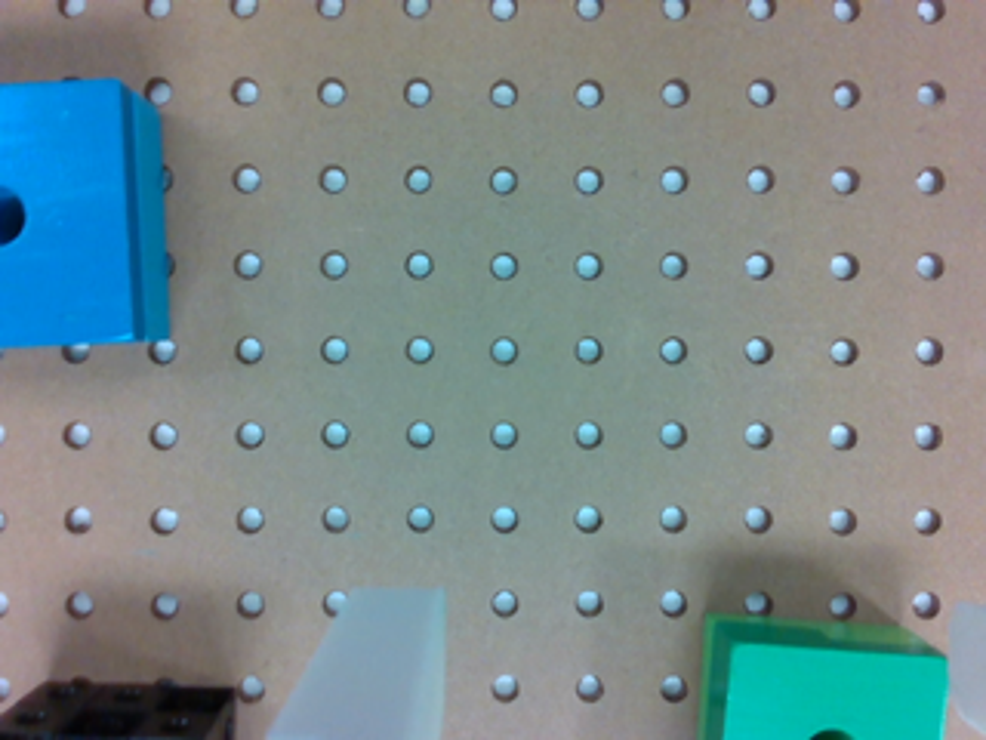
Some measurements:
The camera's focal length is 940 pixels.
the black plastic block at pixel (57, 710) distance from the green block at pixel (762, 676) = 0.192 m
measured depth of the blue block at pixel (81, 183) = 0.254 m
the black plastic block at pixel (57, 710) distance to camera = 0.260 m
